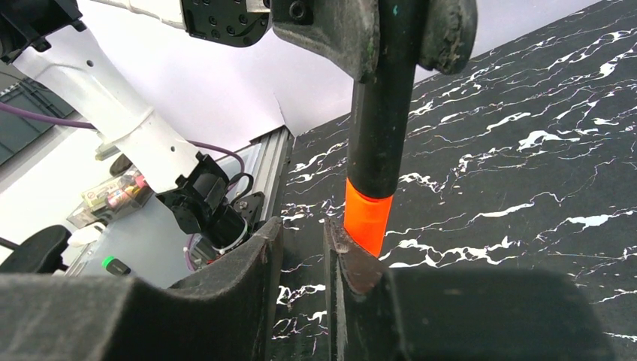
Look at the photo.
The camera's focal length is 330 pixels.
The marker located at [379, 135] and the spot at pixel [69, 29]: which of them is farther from the lens?
Answer:
the spot at pixel [69, 29]
Estimate the camera's range to the spot at pixel [131, 37].
Answer:
61.6 centimeters
How far is the spot at pixel [375, 115] from where the picture was taken?
Answer:
8.9 centimeters
Order the spot at pixel [596, 155] and the spot at pixel [615, 317] by distance to the camera: which is closest?
Answer:
the spot at pixel [615, 317]
distance from camera to the spot at pixel [539, 137]?
Answer:
37.3 centimeters
